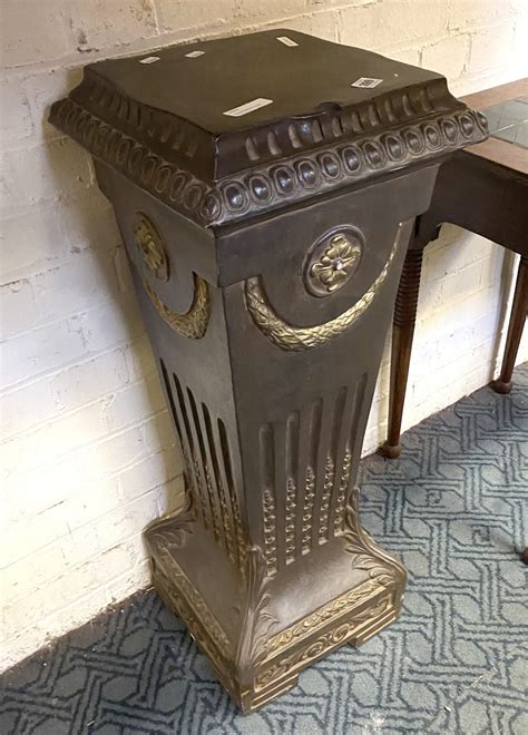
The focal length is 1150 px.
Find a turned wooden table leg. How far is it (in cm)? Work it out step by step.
Location: (401, 346)
Edges: (390, 458), (412, 251)
Apparent span = √((412 − 390)² + (458 − 251)²) = 208 px
Physical span ≈ 40.8 cm
Depth = focal length × physical span / apparent span = 1150 × 40.8 / 208 = 225.6 cm
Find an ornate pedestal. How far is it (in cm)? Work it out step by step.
Location: (269, 315)
Edges: (263, 37), (274, 694)
Apparent span = √((274 − 263)² + (694 − 37)²) = 657 px
Physical span ≈ 91.2 cm
Depth = focal length × physical span / apparent span = 1150 × 91.2 / 657 = 159.6 cm
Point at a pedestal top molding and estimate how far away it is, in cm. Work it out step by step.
Location: (261, 120)
Edges: (54, 124), (481, 117)
Apparent span = √((481 − 54)² + (124 − 117)²) = 427 px
Physical span ≈ 55.3 cm
Depth = focal length × physical span / apparent span = 1150 × 55.3 / 427 = 148.9 cm
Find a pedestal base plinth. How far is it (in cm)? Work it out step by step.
Location: (273, 605)
Edges: (162, 598), (398, 607)
Apparent span = √((398 − 162)² + (607 − 598)²) = 236 px
Physical span ≈ 40.5 cm
Depth = focal length × physical span / apparent span = 1150 × 40.5 / 236 = 197.4 cm
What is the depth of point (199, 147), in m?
1.409
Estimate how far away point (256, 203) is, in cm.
139.5
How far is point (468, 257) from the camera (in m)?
2.406
